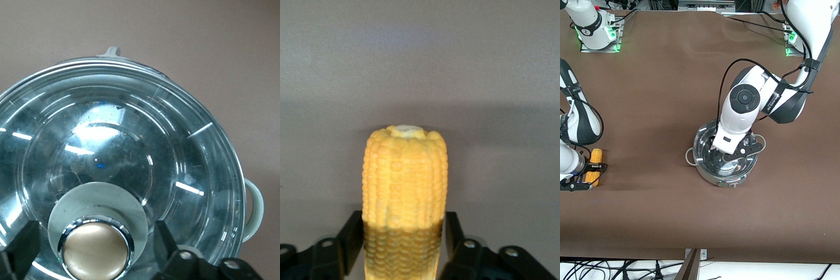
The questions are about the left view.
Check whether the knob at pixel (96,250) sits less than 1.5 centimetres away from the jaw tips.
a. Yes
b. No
b
